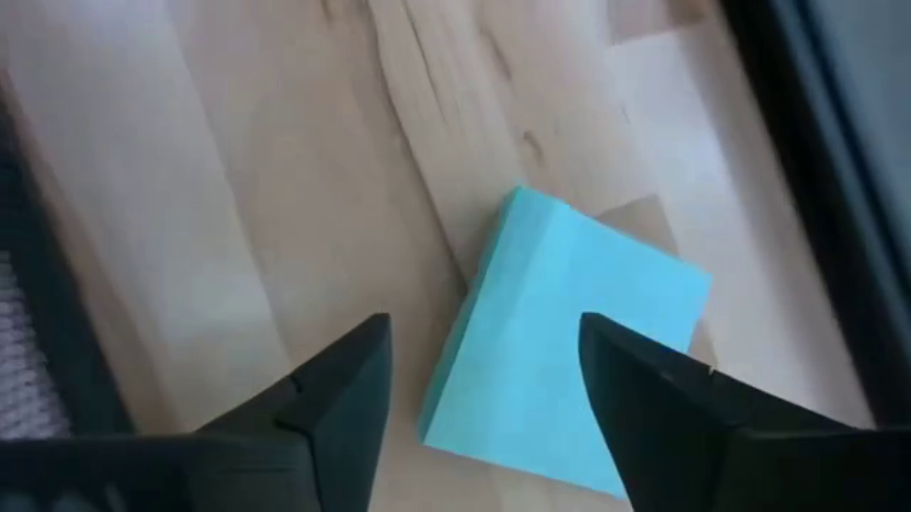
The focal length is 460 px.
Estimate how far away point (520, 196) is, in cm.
13.2
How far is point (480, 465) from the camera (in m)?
0.136
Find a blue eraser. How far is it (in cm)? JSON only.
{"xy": [507, 414], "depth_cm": 12.5}
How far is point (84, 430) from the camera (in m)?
0.116
